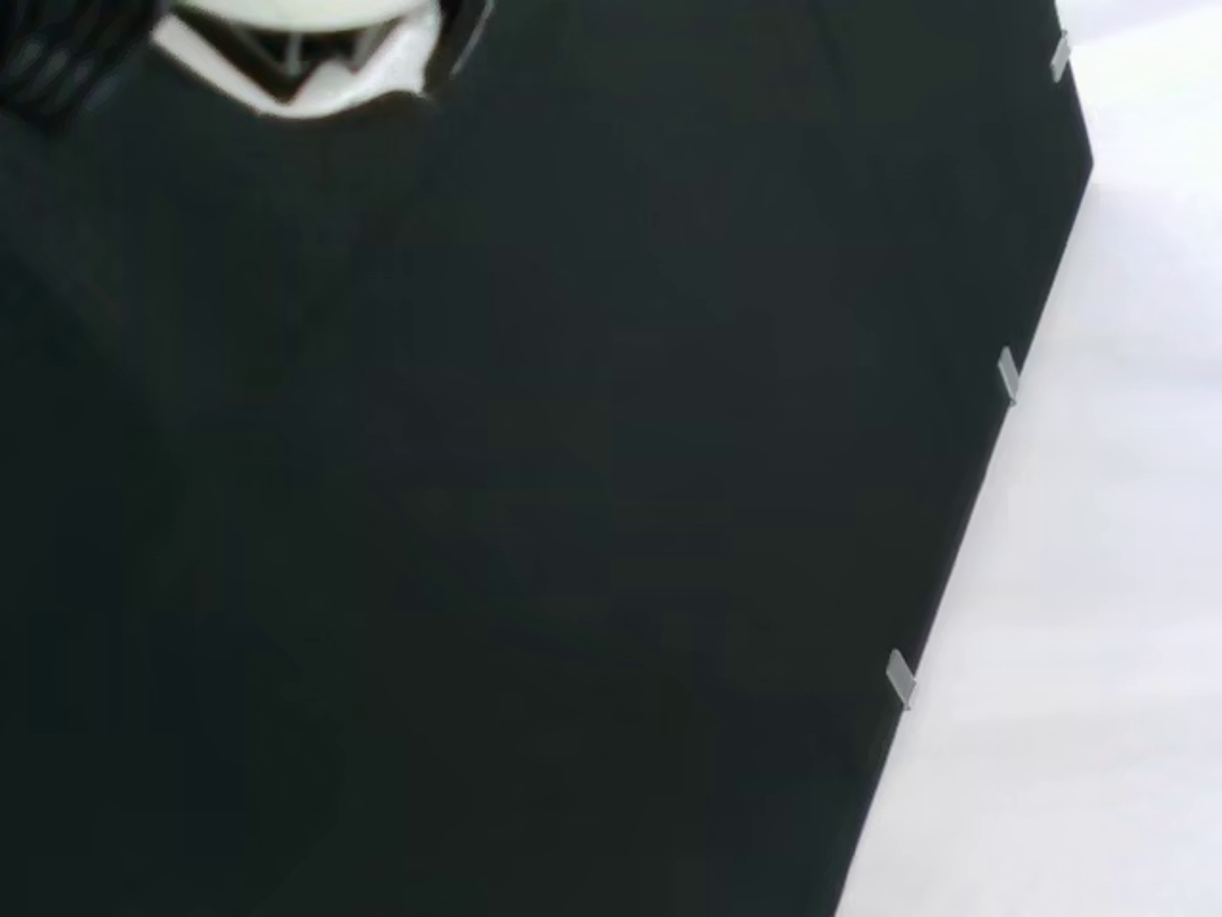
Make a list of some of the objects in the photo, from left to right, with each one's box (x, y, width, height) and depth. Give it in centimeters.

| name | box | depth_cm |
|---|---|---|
| gray tape piece | [886, 650, 30, 59] | 75.7 |
| gray tape piece | [999, 346, 21, 59] | 88.5 |

